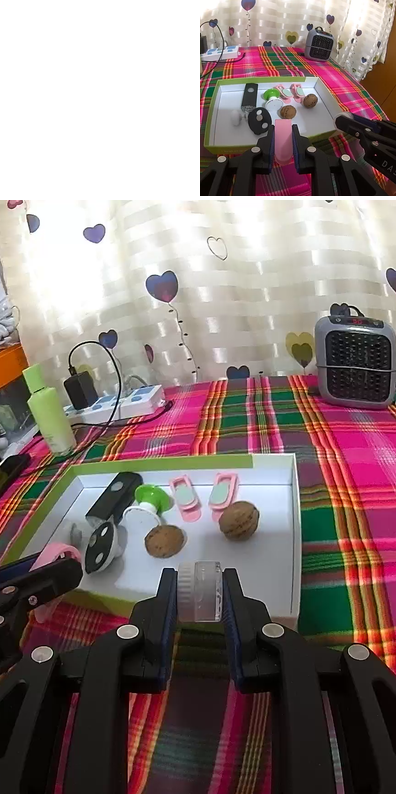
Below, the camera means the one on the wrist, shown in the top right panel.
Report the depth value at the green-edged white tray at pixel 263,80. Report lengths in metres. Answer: Looks like 0.228 m.
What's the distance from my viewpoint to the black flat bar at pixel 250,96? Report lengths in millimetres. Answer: Close to 194 mm.
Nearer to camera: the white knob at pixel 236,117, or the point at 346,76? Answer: The white knob at pixel 236,117 sits closer.
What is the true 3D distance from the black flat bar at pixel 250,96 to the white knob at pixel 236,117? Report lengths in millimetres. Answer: It comes to 53 mm.
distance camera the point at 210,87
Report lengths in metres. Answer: The depth is 0.208 m.
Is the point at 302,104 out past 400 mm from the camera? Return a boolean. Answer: False
